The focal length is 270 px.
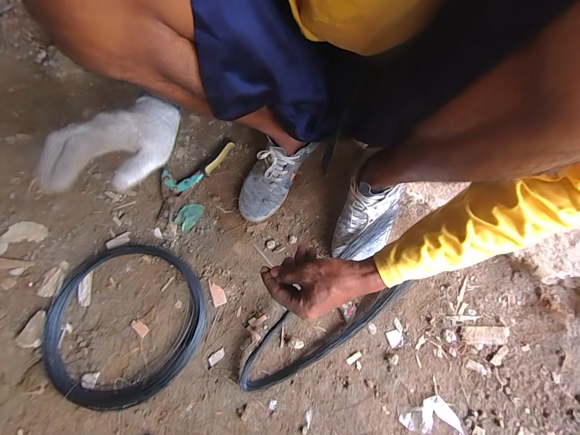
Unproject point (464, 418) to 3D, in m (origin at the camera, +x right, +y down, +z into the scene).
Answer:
(0.321, 0.371, 0.496)

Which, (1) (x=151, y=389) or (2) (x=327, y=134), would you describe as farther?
(1) (x=151, y=389)

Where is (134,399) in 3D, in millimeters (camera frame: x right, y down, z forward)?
(-286, 335, 494)

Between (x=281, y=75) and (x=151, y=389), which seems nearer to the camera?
(x=281, y=75)

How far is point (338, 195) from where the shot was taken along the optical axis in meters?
0.598

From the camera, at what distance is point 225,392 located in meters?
0.502

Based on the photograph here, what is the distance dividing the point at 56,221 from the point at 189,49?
24.68 inches

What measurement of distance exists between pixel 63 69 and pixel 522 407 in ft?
4.162

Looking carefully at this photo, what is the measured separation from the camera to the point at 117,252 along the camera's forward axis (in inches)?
23.34

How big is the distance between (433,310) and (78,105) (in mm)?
992

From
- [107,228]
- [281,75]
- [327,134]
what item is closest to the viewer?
[281,75]

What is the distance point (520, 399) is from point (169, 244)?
764 millimetres

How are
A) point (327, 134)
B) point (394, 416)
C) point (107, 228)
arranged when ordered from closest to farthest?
point (327, 134), point (394, 416), point (107, 228)

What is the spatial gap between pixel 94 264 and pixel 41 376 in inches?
8.79

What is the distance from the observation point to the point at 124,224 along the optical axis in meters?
0.618

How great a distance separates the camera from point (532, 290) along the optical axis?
53.8cm

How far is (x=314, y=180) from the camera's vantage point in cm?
61.6

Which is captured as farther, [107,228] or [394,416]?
[107,228]

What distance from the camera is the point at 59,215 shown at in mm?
635

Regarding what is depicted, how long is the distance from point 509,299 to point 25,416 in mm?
968

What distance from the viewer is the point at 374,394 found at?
0.504 meters

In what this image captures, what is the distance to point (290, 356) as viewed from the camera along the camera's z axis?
1.717ft

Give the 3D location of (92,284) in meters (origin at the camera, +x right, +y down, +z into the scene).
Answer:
(-0.421, 0.143, 0.574)
